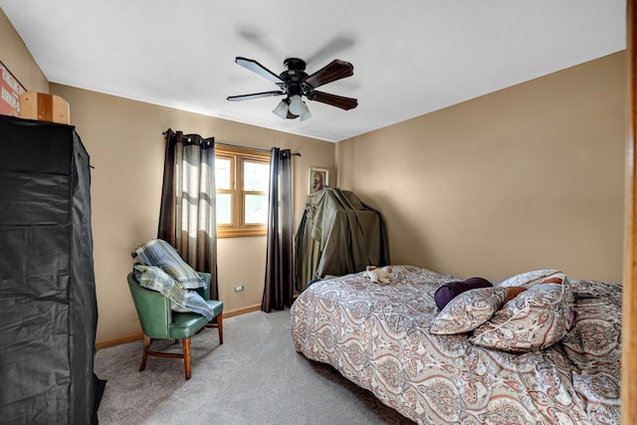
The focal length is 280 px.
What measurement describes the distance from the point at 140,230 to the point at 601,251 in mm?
4114

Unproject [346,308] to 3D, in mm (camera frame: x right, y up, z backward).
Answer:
(222, -747, -2217)

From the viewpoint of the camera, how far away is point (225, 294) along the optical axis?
11.7 ft

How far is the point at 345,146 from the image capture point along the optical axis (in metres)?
4.49

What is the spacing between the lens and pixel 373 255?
3.69 metres

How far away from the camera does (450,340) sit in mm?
1618

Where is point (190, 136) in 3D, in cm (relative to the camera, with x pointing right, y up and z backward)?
(-143, 84, -316)

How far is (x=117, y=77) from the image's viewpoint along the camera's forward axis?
248cm

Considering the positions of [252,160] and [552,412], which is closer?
[552,412]

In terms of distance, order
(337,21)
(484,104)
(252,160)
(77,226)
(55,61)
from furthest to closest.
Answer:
(252,160)
(484,104)
(55,61)
(337,21)
(77,226)

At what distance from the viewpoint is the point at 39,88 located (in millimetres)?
2299

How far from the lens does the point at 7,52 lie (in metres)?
1.76

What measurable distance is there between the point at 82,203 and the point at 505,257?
322 centimetres

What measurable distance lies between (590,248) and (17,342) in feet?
11.3

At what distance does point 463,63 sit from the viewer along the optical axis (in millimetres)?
2264

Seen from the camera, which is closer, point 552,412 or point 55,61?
point 552,412

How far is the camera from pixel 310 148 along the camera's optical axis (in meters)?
4.31

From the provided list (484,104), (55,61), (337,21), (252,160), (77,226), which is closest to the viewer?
(77,226)

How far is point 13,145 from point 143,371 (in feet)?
6.99

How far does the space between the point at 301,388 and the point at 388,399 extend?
0.73m

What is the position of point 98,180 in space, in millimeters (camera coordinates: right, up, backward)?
(-2148, 310, -2762)

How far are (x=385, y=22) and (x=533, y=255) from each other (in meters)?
2.30

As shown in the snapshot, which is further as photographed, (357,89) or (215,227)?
(215,227)
